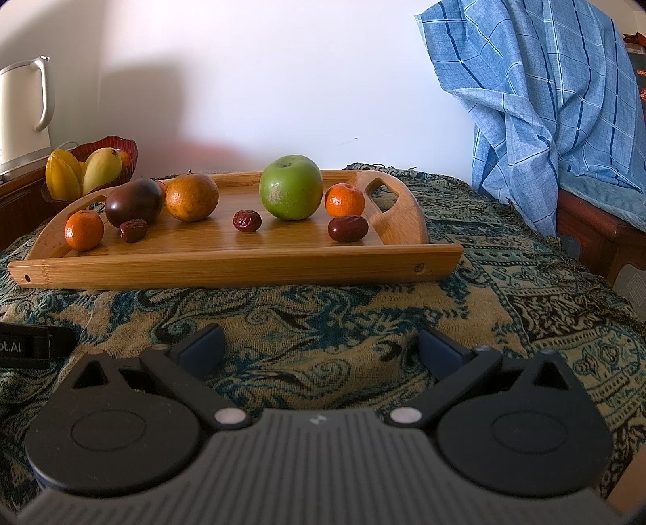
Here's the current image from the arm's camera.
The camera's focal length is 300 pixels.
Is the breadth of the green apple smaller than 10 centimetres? Yep.
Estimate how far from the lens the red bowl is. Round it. 49 centimetres.
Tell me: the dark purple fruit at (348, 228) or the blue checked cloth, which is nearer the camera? The dark purple fruit.
